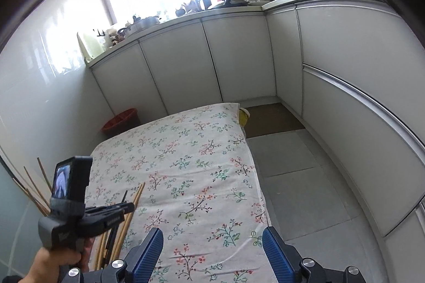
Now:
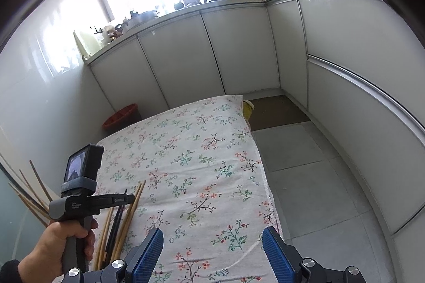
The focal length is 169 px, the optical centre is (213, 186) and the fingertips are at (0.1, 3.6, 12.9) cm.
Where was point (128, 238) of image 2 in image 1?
[128, 236]
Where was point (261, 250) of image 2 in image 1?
[253, 245]
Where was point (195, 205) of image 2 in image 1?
[193, 206]
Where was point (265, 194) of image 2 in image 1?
[257, 196]
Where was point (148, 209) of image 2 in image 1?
[148, 208]
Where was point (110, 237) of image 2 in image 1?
[111, 235]
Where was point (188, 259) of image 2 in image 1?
[185, 254]
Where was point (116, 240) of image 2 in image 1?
[116, 239]
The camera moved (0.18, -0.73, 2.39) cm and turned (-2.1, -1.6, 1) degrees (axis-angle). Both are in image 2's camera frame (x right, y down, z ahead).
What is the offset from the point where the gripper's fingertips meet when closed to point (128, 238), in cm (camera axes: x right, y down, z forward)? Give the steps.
In image 1: (128, 236)
Lens distortion: too large to triangulate
Depth by eye: about 27.6 cm
Right of the camera: about -16.0 cm
Down from the camera: about 9.8 cm
From the fingertips = (right, down, depth) - fingertips = (-16.0, 9.8, 27.6) - (0.1, 3.6, 12.9) = (-16.1, 6.2, 14.7) cm
If I closed now, would that point be between the fingertips? no
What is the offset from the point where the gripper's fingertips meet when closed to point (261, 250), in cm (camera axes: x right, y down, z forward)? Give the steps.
In image 1: (253, 245)
Lens distortion: too large to triangulate
Depth by eye: about 20.4 cm
Right of the camera: about 6.3 cm
Down from the camera: about 8.4 cm
From the fingertips = (right, down, depth) - fingertips = (6.3, 8.4, 20.4) - (0.1, 3.6, 12.9) = (6.2, 4.8, 7.5) cm
If I closed now, would that point be between the fingertips? no
